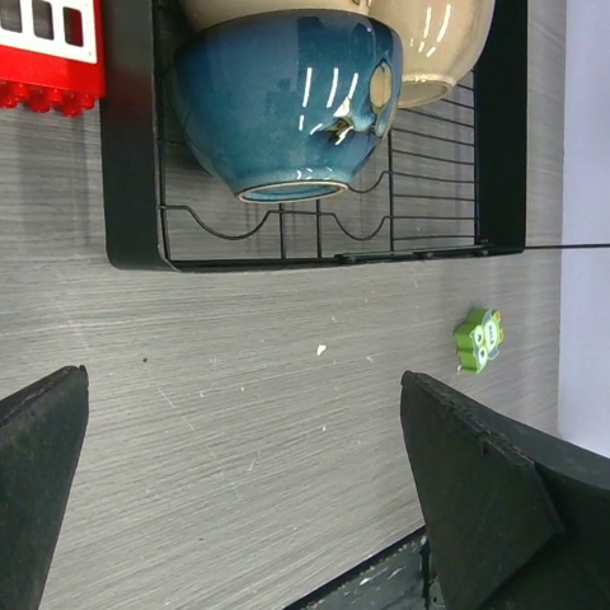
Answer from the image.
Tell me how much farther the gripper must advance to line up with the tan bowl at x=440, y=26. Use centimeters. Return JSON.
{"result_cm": 25.9}
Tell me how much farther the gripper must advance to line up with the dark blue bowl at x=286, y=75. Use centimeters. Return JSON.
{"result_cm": 14.7}
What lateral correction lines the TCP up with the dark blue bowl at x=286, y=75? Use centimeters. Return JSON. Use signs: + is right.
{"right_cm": 1.8}
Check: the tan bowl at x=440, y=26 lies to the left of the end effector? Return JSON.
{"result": false}
